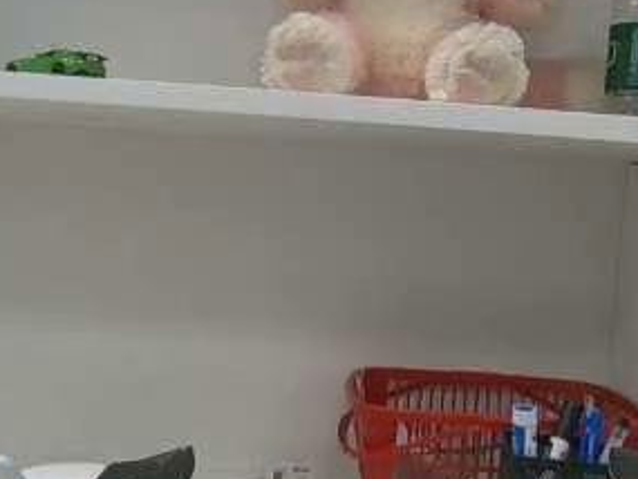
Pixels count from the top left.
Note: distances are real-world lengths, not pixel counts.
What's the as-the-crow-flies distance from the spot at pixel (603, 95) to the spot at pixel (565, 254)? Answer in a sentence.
Going straight from the spot at pixel (603, 95) to the spot at pixel (565, 254) covers 161 mm.
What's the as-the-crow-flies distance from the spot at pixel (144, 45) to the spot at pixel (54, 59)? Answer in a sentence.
Going straight from the spot at pixel (144, 45) to the spot at pixel (54, 59) covers 209 mm.
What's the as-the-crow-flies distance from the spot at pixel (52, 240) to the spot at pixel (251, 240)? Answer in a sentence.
Going straight from the spot at pixel (52, 240) to the spot at pixel (251, 240) covers 193 mm.
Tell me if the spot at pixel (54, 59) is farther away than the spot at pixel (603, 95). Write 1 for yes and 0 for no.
0
